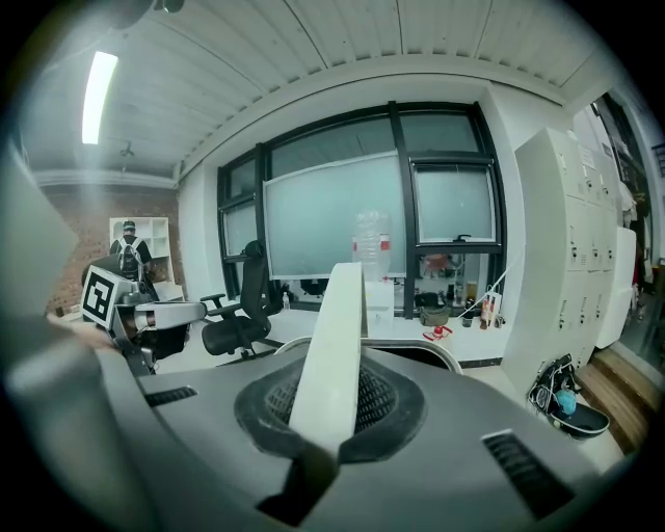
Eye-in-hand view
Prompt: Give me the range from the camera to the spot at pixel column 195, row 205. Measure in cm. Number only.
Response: 186.8

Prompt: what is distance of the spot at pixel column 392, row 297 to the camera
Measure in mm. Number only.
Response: 889

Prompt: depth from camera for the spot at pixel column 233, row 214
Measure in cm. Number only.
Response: 204.9

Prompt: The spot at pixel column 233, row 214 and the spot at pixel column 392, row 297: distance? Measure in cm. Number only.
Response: 241.3

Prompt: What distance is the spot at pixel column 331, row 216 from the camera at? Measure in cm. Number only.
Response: 159.6

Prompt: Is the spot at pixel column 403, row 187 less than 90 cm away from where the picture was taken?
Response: no

